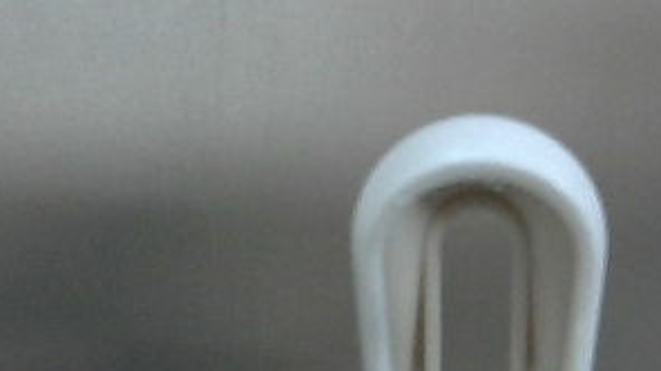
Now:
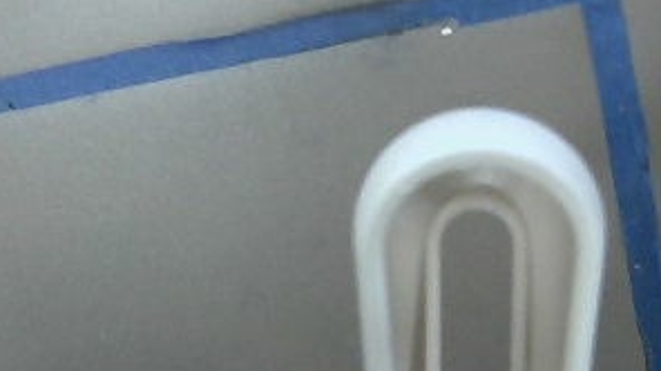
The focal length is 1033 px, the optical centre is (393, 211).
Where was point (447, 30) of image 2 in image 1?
out of view
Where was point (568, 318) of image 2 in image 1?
moved
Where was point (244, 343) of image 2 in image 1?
out of view
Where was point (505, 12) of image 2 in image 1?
out of view
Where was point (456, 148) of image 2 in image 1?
moved
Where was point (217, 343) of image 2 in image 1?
out of view
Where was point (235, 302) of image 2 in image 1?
out of view
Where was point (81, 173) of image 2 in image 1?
out of view
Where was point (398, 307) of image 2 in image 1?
moved
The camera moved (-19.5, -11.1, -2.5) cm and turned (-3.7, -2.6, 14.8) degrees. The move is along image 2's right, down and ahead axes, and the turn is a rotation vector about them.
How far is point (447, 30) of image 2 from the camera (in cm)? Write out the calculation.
In image 1: out of view, so can't triangulate
Depth by eye ~ 27.1 cm
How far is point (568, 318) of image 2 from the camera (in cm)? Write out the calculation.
In image 1: it moved, so can't triangulate
Depth by eye ~ 13.6 cm
